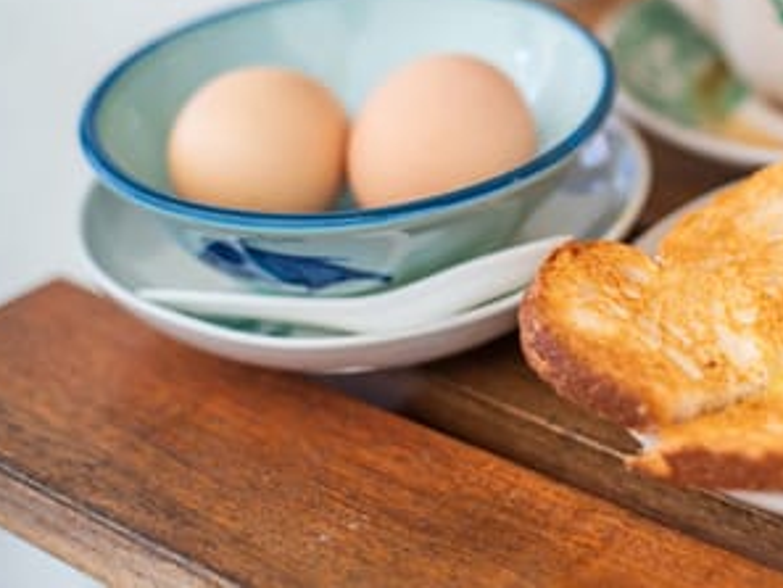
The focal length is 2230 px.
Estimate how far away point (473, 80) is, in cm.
51.7
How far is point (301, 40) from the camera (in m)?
0.570
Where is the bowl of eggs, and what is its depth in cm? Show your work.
Pixel: (349, 130)
Opposite edges: (85, 156), (612, 98)
Size in pixels = √((612 - 85)² + (156 - 98)²) = 530 px
True size ≈ 12.4 cm
Depth = focal length · true size / size in pixels = 2230 · 12.4 / 530 = 52.2 cm
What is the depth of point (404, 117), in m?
0.512
